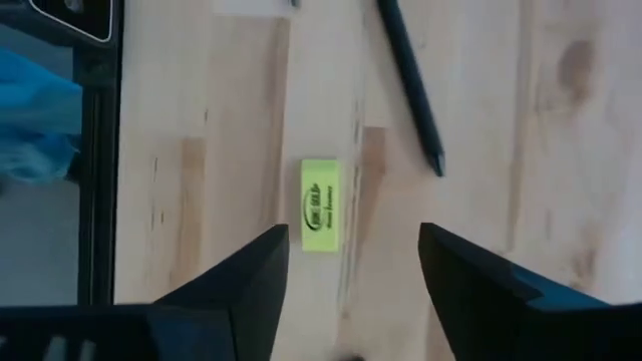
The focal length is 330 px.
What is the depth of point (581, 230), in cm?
17.4
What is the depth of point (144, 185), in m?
0.182
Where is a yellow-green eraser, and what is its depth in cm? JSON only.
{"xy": [320, 217], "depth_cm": 17.8}
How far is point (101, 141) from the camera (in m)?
0.181
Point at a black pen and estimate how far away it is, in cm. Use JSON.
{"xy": [410, 85], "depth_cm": 17.1}
